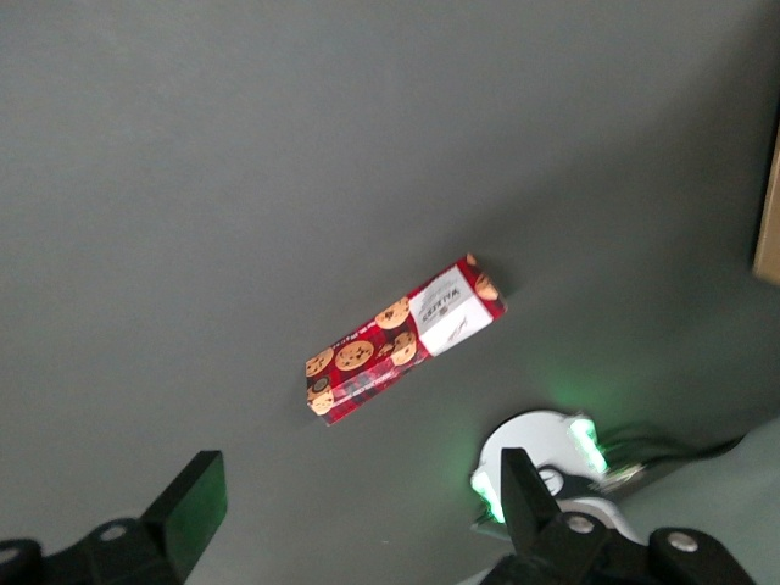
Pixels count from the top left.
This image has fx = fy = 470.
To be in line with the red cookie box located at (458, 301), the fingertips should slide 3.2in to the right.
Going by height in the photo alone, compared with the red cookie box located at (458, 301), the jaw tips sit lower.
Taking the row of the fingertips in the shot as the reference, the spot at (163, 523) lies below it.
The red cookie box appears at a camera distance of 19.3in.
